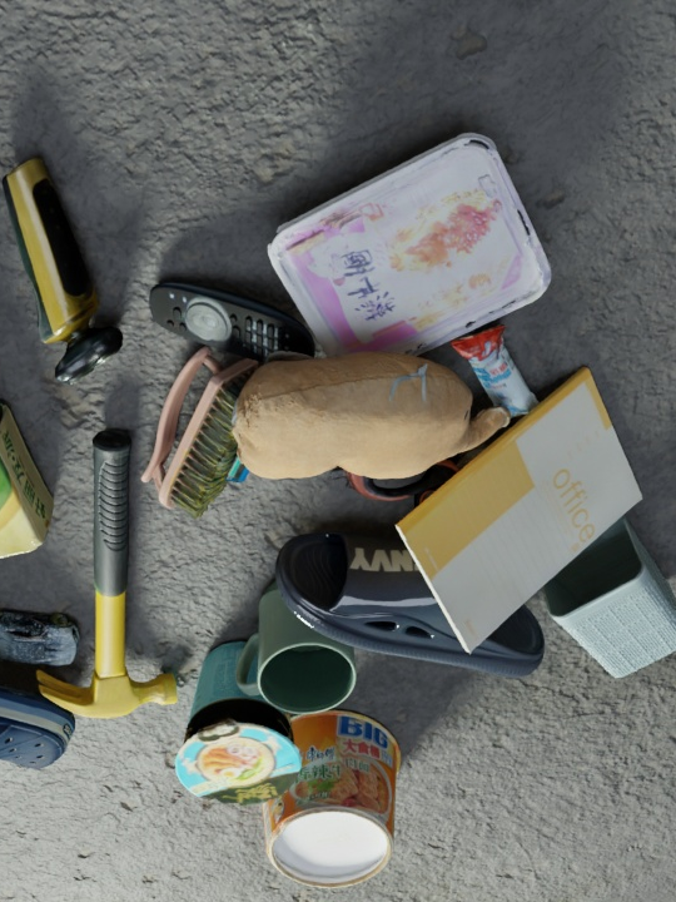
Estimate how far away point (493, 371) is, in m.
0.90
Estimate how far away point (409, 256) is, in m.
0.80
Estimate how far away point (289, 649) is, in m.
0.97
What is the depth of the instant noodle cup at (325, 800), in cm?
113.1
